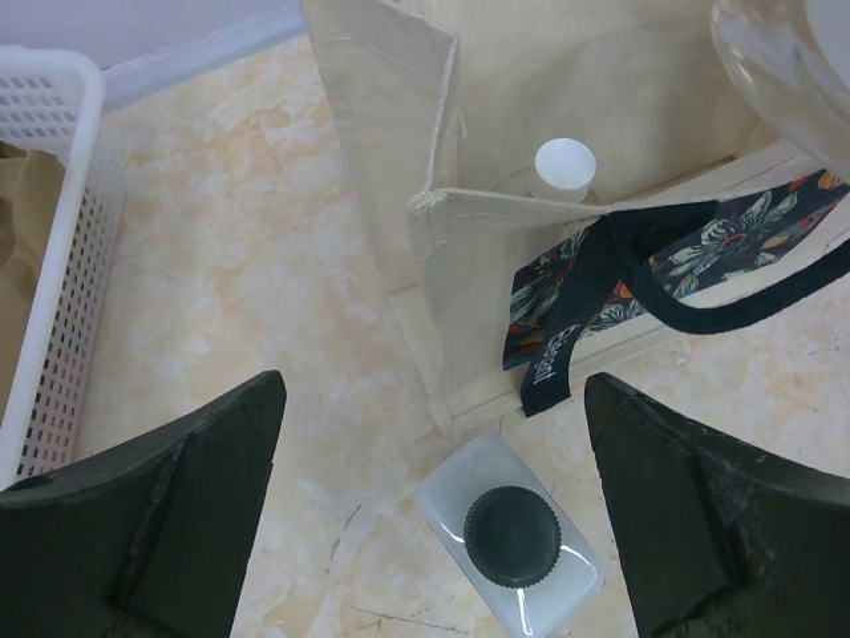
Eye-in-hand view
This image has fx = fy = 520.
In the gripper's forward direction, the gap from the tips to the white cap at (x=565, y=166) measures 13.7 centimetres.
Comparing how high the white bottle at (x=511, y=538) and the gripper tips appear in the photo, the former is lower.
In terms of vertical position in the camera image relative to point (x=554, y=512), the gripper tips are further up.
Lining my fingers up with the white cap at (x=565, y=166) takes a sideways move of 6.2 centimetres to the right.
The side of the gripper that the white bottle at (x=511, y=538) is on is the right.
